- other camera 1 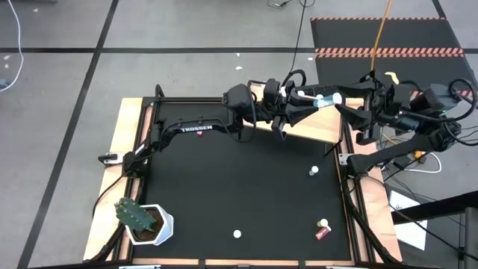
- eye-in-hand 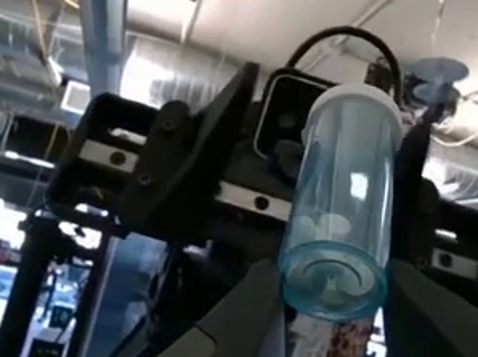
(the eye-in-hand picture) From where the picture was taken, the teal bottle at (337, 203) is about 11 cm away.
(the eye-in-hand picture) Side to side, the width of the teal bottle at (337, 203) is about 2 cm.
